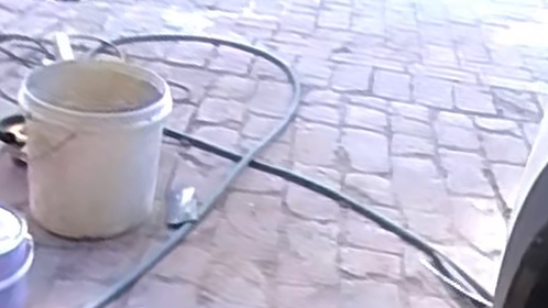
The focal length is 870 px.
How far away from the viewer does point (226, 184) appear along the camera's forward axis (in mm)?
1839

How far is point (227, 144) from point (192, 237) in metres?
0.395

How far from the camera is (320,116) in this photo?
7.131 ft

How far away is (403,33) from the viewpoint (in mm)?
2842

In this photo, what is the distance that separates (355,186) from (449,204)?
8.14 inches

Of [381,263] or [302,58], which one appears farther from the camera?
[302,58]

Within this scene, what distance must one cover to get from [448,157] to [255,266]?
670 millimetres

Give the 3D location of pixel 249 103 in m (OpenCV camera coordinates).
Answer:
(-0.062, -0.127, 2.207)

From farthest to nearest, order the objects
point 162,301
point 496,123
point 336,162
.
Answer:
point 496,123 > point 336,162 > point 162,301

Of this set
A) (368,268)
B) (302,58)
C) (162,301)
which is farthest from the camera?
(302,58)

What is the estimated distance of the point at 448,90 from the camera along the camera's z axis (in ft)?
7.797

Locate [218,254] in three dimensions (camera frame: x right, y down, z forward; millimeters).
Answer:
(-100, 182, 1592)

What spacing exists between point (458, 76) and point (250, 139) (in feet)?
2.571

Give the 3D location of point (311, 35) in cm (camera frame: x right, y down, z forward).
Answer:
(11.9, -37.2, 271.3)

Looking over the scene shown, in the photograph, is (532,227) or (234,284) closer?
(532,227)

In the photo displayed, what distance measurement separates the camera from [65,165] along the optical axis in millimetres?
1539

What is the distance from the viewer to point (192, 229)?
165.0 centimetres

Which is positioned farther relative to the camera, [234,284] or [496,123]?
[496,123]

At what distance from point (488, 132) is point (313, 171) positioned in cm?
51.8

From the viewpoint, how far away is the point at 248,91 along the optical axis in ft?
7.517

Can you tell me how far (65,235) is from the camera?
1.603 m

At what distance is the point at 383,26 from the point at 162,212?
1.467 meters

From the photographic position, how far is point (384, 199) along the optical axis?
1846mm
